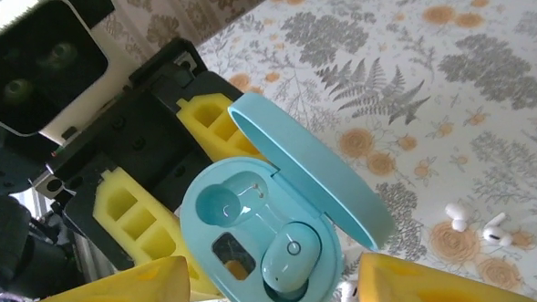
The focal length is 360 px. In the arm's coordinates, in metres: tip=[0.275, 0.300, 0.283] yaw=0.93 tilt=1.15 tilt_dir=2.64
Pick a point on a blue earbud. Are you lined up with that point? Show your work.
Blue earbud: at (290, 259)
Where the gripper would land if lowered straight down: (288, 288)
Gap right in the picture ≈ 0.002 m
Gap up in the picture ≈ 0.008 m
Picture right, in the arm's axes = (cos(yaw), sin(yaw)) = (cos(0.93), sin(0.93)) = (0.598, 0.802)
Picture up, in the arm's axes = (-sin(yaw), cos(yaw)) = (-0.802, 0.598)
Move = gap right × picture right + gap up × picture up = 0.002 × (0.598, 0.802) + 0.008 × (-0.802, 0.598) = (-0.005, 0.006) m
New position = tip + move = (0.275, 0.300) + (-0.005, 0.006) = (0.270, 0.306) m
Distance to move = √((-0.005)² + 0.006²) = 0.008 m
Lined up (within 0.02 m)? 0.008 < 0.02, so yes
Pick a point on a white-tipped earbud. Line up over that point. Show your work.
White-tipped earbud: at (456, 212)
Where the gripper would land if lowered straight down: (288, 288)
Gap right in the picture ≈ 0.105 m
Gap up in the picture ≈ 0.123 m
Picture right, in the arm's axes = (cos(yaw), sin(yaw)) = (cos(0.93), sin(0.93)) = (0.598, 0.802)
Picture up, in the arm's axes = (-sin(yaw), cos(yaw)) = (-0.802, 0.598)
Move = gap right × picture right + gap up × picture up = 0.105 × (0.598, 0.802) + 0.123 × (-0.802, 0.598) = (-0.036, 0.158) m
New position = tip + move = (0.275, 0.300) + (-0.036, 0.158) = (0.239, 0.458) m
Distance to move = √((-0.036)² + 0.158²) = 0.162 m
Lined up before the move (within 0.02 m)? 0.162 ≥ 0.02, so no
